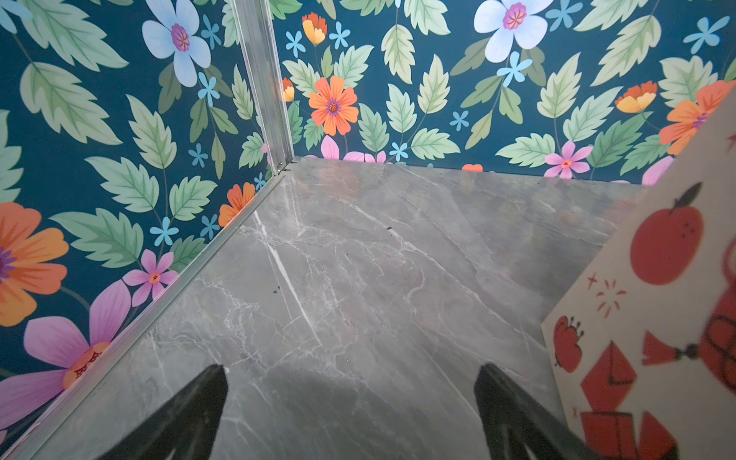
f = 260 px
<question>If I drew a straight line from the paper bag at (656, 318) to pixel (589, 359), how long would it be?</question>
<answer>roughly 5 centimeters</answer>
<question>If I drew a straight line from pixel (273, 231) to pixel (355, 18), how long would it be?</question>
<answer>roughly 30 centimeters</answer>
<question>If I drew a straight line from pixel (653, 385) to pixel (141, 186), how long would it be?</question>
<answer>roughly 40 centimeters</answer>
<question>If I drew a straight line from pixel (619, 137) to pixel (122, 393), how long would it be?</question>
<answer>roughly 61 centimeters</answer>
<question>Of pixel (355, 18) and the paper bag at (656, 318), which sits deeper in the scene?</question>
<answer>pixel (355, 18)</answer>
